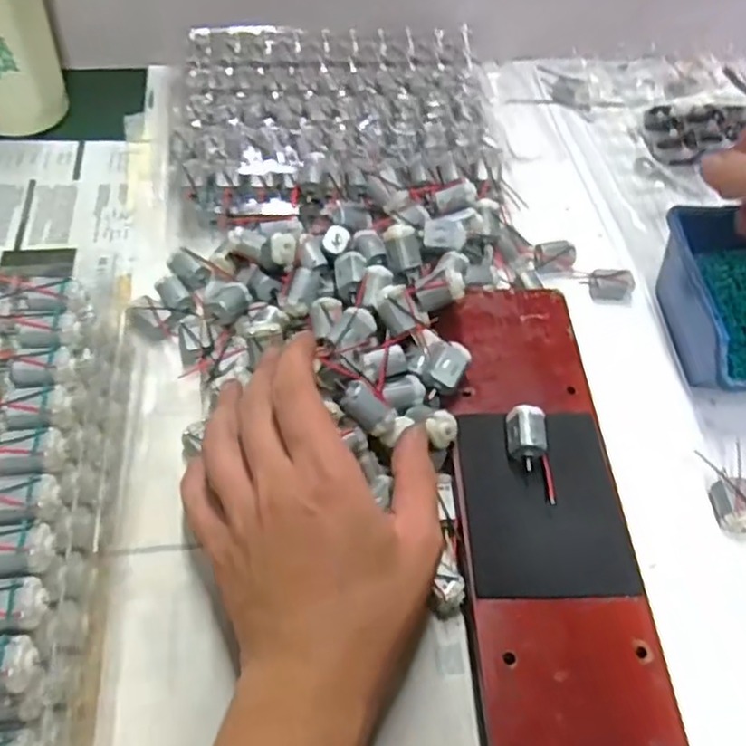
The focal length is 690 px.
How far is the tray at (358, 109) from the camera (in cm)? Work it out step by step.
Opposite edges: (179, 123), (484, 107)
Real size ≈ 22.9 cm
Size in the image = √((484 - 179)² + (123 - 107)²) = 305 px
Depth = focal length × real size / size in the image = 690 × 22.9 / 305 = 51.8 cm
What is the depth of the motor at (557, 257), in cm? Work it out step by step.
Opposite edges: (533, 255), (576, 255)
Real size ≈ 2.9 cm
Size in the image = 576 - 533 = 43 px
Depth = focal length × real size / size in the image = 690 × 2.9 / 43 = 46.5 cm
